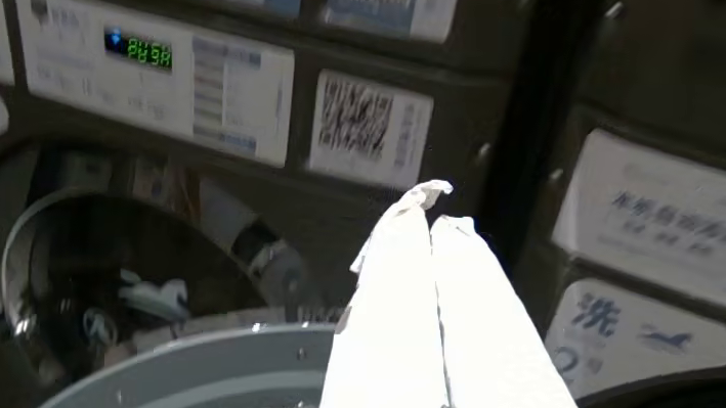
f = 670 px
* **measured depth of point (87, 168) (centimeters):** 69.4
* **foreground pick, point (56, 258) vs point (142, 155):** point (142, 155)
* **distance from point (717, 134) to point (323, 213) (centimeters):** 32.4
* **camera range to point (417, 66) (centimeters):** 51.8
